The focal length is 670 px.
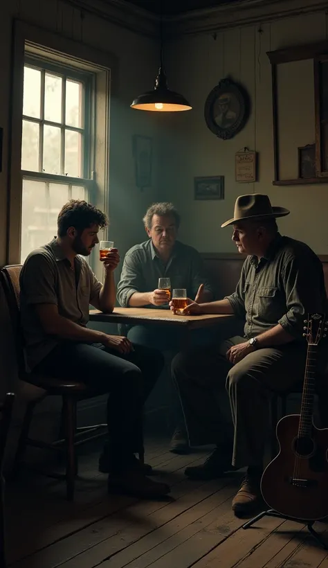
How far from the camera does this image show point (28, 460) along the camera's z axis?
153 inches

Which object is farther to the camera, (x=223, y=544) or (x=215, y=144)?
(x=215, y=144)

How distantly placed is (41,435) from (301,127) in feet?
8.84

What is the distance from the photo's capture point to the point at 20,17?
4.00 meters

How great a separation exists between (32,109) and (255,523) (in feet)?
9.16

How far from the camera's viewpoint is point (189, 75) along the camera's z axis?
5.18 meters

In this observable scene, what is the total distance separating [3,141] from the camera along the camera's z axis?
3.90 meters

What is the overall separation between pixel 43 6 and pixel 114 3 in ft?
2.27

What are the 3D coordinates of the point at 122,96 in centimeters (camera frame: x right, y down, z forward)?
(-30, -137, 491)

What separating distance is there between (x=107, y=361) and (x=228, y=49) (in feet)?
9.09

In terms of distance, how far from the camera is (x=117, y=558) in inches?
103

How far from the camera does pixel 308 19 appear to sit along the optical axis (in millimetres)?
4574

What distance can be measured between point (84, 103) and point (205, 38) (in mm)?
1111

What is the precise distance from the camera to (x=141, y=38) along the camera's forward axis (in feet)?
16.7

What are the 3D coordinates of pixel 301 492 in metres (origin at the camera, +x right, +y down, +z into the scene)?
(0.59, 0.89, 2.87)

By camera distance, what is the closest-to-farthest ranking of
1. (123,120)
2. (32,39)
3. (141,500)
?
(141,500), (32,39), (123,120)

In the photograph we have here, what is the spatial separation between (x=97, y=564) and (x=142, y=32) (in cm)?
390

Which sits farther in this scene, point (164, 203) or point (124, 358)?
point (164, 203)

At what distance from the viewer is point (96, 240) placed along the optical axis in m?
3.63

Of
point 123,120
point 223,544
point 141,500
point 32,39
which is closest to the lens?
point 223,544

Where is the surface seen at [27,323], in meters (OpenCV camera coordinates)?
(-0.69, 0.20, 3.39)

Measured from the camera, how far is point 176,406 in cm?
443
